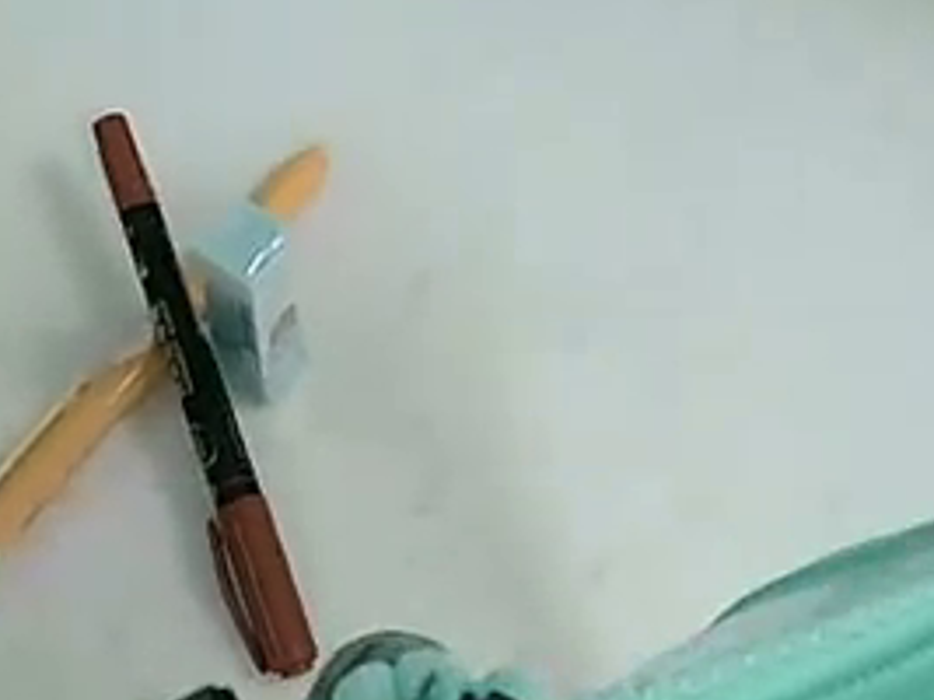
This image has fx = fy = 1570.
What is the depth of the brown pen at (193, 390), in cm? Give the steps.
Physical size ~ 13.3 cm
Edge pixels: (103, 120), (288, 675)
Size in pixels = sqrt((288 - 103)**2 + (675 - 120)**2) = 585 px
Distance from the camera = focal length * physical size / size in pixels = 1570 * 13.3 / 585 = 35.7 cm
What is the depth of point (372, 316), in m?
0.369
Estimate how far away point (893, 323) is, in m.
0.369
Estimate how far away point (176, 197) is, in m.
0.378
